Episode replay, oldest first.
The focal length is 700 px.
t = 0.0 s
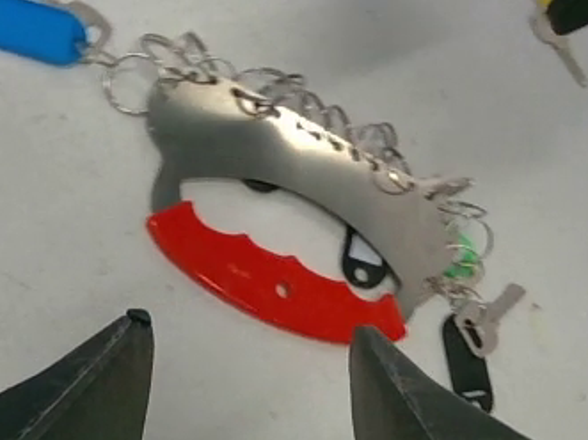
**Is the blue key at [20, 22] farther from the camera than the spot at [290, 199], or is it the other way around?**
The spot at [290, 199]

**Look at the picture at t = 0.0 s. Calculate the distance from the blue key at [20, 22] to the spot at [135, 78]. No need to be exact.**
Approx. 5 cm

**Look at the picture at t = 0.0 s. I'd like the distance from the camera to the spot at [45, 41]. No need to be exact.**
Approx. 26 cm

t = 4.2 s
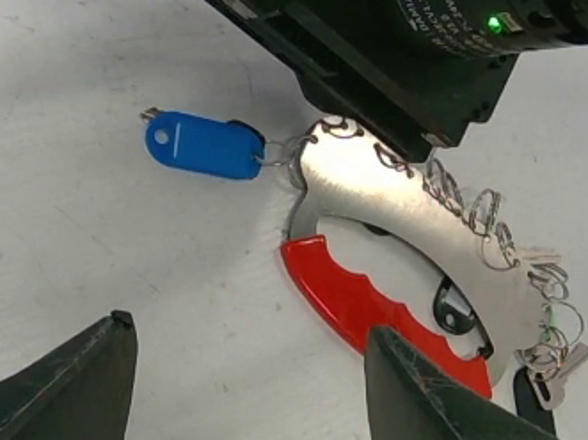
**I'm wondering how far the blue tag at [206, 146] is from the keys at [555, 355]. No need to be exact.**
Approx. 20 cm

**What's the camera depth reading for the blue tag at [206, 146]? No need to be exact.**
Approx. 27 cm

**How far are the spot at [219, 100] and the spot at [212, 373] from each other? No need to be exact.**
Approx. 11 cm

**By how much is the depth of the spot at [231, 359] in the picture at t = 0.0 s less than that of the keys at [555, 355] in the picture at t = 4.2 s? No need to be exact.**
9 cm

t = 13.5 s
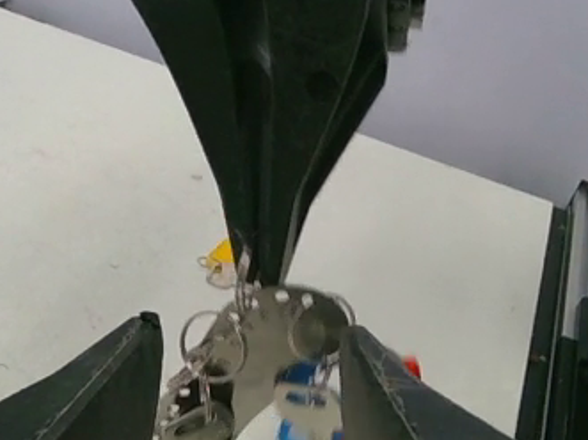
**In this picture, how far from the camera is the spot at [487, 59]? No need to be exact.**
Approx. 73 cm

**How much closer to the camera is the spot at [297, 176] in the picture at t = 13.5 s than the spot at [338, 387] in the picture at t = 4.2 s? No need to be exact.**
10 cm

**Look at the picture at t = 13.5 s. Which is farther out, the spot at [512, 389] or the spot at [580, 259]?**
The spot at [580, 259]

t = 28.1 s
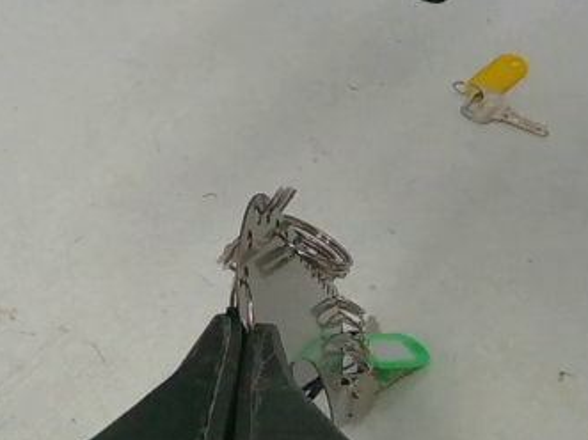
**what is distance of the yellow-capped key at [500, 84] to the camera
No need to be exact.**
Approx. 45 cm

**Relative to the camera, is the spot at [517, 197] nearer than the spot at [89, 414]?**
No

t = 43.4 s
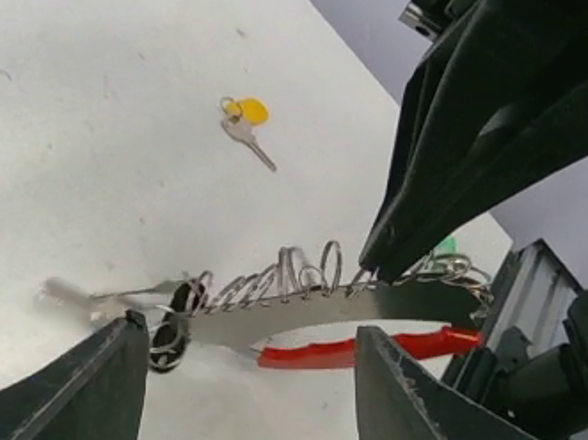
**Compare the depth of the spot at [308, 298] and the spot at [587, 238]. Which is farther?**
The spot at [587, 238]

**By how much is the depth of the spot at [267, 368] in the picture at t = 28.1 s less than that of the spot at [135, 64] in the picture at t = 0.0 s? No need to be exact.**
17 cm

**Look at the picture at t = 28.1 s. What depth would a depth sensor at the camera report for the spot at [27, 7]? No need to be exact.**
Approx. 54 cm

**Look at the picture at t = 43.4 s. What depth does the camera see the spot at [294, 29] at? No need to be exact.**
Approx. 70 cm

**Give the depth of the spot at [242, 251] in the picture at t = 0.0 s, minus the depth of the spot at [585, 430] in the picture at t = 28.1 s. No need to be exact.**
-4 cm

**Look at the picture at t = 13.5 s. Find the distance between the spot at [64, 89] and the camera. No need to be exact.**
Approx. 73 cm

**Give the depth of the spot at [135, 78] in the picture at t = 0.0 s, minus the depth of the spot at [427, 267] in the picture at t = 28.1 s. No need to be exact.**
-10 cm

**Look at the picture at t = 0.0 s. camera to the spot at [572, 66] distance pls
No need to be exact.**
Approx. 43 cm

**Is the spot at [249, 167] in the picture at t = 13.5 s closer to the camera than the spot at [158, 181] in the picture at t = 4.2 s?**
Yes

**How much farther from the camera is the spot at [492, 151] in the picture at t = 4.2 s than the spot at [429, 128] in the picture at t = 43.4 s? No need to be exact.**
15 cm

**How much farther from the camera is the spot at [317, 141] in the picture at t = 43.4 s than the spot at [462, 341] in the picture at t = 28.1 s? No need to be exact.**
25 cm

